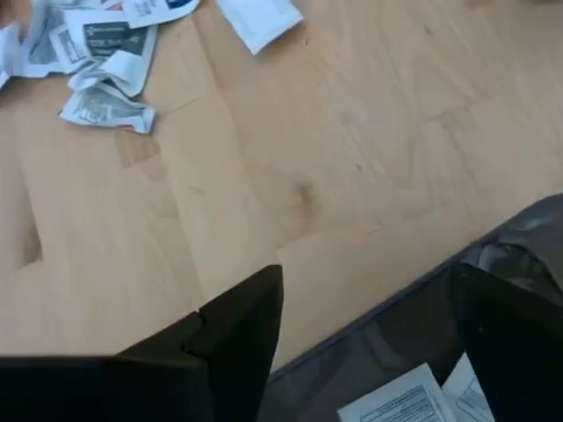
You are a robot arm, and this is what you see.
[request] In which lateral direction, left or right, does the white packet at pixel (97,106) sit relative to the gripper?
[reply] Left.
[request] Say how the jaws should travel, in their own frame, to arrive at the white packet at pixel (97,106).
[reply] Left: 0.152 m / up: 0.035 m / forward: 0.142 m.
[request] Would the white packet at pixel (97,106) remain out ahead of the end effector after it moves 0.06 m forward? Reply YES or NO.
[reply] YES.
